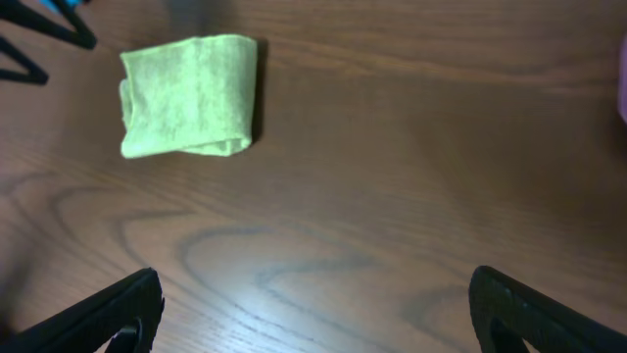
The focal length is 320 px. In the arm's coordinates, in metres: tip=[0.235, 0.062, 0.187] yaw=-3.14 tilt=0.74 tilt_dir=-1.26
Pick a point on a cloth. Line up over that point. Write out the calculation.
Cloth: pixel (188, 84)
Going straight down, the gripper lands at: (371, 273)
Gap right in the picture: about -0.176 m
Gap up in the picture: about 0.185 m
Picture right, in the arm's axes = (cos(yaw), sin(yaw)) = (cos(-3.14), sin(-3.14)) = (-1.000, -0.002)
Picture up, in the arm's axes = (-sin(yaw), cos(yaw)) = (0.002, -1.000)
Move = gap right * picture right + gap up * picture up = -0.176 * (-1.000, -0.002) + 0.185 * (0.002, -1.000) = (0.176, -0.185) m
New position = tip + move = (0.235, 0.062) + (0.176, -0.185) = (0.411, -0.123) m
Length of the move = sqrt(0.176^2 + (-0.185)^2) = 0.255 m
Already lined up (within 0.02 m)? 0.255 >= 0.02, so no
